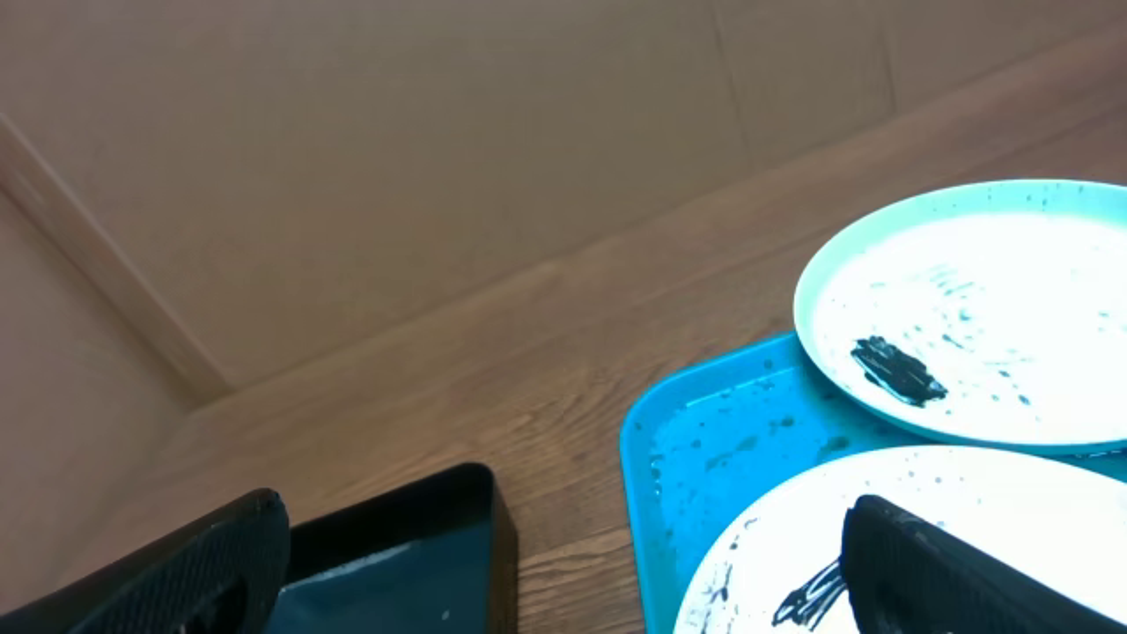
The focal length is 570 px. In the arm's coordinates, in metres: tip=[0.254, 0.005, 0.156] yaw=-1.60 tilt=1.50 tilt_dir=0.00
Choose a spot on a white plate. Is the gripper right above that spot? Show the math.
White plate: pixel (795, 564)
Going straight down, the gripper lands: below the picture
Offset right in the picture ≈ 0.039 m
Offset up in the picture ≈ 0.086 m
Picture right, in the arm's axes = (cos(yaw), sin(yaw)) = (cos(-1.60), sin(-1.60)) = (-0.029, -1.000)
Picture up, in the arm's axes = (-sin(yaw), cos(yaw)) = (1.000, -0.029)
Move = offset right × picture right + offset up × picture up = 0.039 × (-0.029, -1.000) + 0.086 × (1.000, -0.029) = (0.085, -0.041) m
Goal = tip + move = (0.254, 0.005) + (0.085, -0.041) = (0.339, -0.036) m
Distance to move = √(0.085² + (-0.041)²) = 0.094 m
Lined up (within 0.02 m)? 0.094 ≥ 0.02, so no
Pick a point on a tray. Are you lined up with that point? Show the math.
Tray: pixel (685, 448)
Going straight down, the gripper lands: below the picture
Offset right in the picture ≈ 0.006 m
Offset up in the picture ≈ 0.173 m
Picture right, in the arm's axes = (cos(yaw), sin(yaw)) = (cos(-1.60), sin(-1.60)) = (-0.029, -1.000)
Picture up, in the arm's axes = (-sin(yaw), cos(yaw)) = (1.000, -0.029)
Move = offset right × picture right + offset up × picture up = 0.006 × (-0.029, -1.000) + 0.173 × (1.000, -0.029) = (0.173, -0.011) m
Goal = tip + move = (0.254, 0.005) + (0.173, -0.011) = (0.427, -0.006) m
Distance to move = √(0.173² + (-0.011)²) = 0.173 m
Lined up (within 0.02 m)? 0.173 ≥ 0.02, so no
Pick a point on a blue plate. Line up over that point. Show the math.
Blue plate: pixel (987, 309)
Going straight down, the gripper lands: below the picture
Offset right in the picture ≈ 0.175 m
Offset up in the picture ≈ 0.188 m
Picture right, in the arm's axes = (cos(yaw), sin(yaw)) = (cos(-1.60), sin(-1.60)) = (-0.029, -1.000)
Picture up, in the arm's axes = (-sin(yaw), cos(yaw)) = (1.000, -0.029)
Move = offset right × picture right + offset up × picture up = 0.175 × (-0.029, -1.000) + 0.188 × (1.000, -0.029) = (0.183, -0.180) m
Goal = tip + move = (0.254, 0.005) + (0.183, -0.180) = (0.437, -0.175) m
Distance to move = √(0.183² + (-0.180)²) = 0.257 m
Lined up before moving (within 0.02 m)? 0.257 ≥ 0.02, so no
